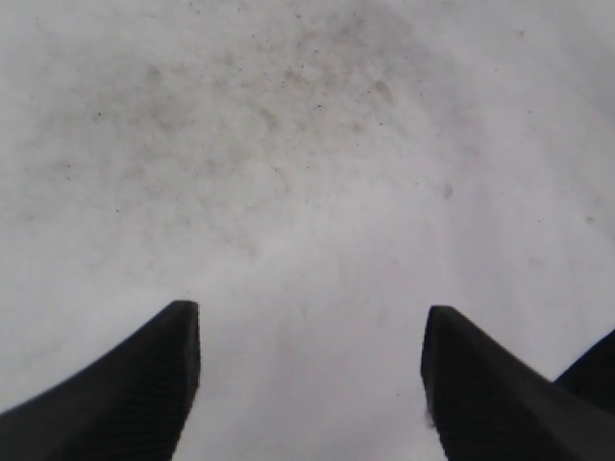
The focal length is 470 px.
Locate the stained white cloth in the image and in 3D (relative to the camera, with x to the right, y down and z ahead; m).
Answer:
(307, 144), at (0.000, -0.045, 0.327)

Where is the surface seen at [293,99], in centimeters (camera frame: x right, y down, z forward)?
(-1.0, -7.9, 33.8)

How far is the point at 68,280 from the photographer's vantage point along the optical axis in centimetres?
24.8

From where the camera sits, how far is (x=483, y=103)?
398 millimetres

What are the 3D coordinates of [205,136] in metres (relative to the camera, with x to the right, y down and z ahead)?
(-0.066, -0.047, 0.304)

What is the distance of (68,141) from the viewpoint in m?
0.276

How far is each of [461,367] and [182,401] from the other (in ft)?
0.198

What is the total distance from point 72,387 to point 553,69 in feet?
1.577

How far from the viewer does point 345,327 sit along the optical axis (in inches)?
11.23

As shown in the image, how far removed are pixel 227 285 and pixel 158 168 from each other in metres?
0.083

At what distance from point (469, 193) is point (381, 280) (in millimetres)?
107

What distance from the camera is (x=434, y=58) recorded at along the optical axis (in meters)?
0.400

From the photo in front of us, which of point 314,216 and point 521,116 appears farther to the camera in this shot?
point 521,116

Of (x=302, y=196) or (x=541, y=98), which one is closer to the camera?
(x=302, y=196)

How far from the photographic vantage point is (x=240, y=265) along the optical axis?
27.9 centimetres

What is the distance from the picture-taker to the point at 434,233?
332 millimetres

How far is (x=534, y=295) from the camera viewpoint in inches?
13.30

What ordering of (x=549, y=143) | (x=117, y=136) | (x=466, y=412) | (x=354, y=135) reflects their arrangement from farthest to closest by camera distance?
(x=549, y=143) → (x=354, y=135) → (x=117, y=136) → (x=466, y=412)
